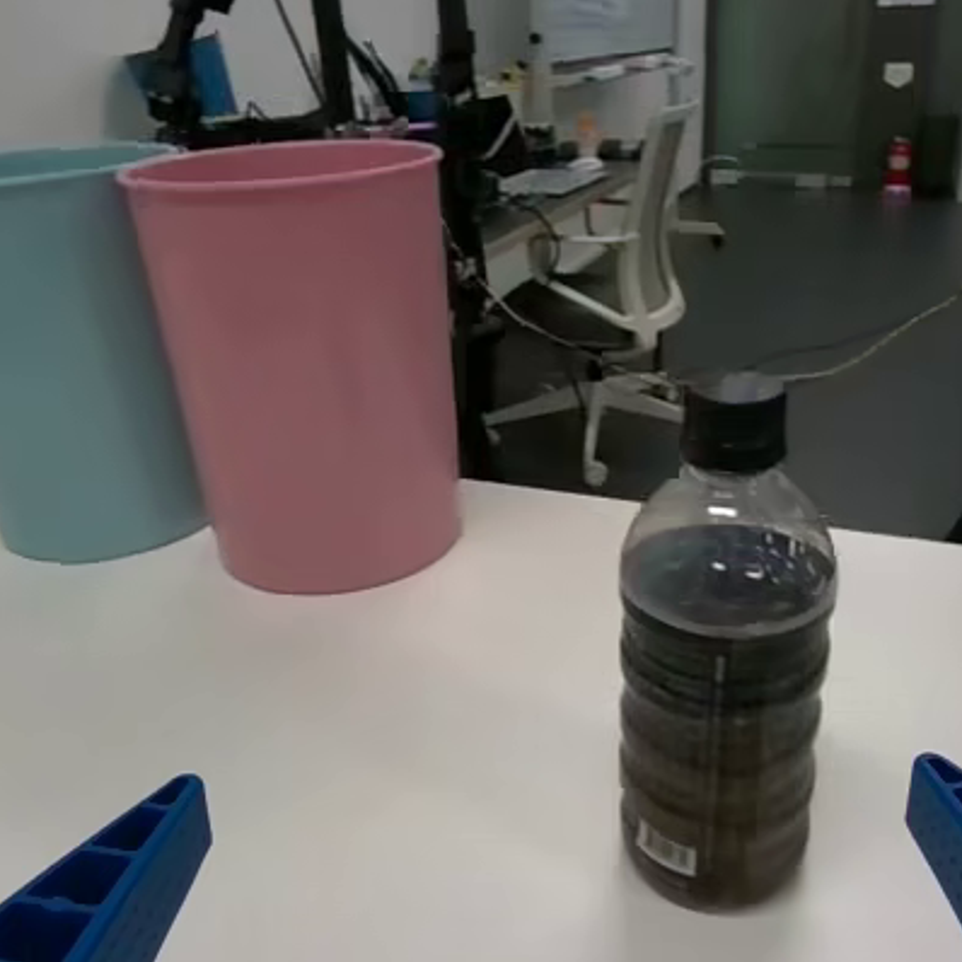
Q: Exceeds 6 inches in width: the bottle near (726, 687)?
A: no
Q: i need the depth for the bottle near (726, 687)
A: Roughly 11.2 inches.
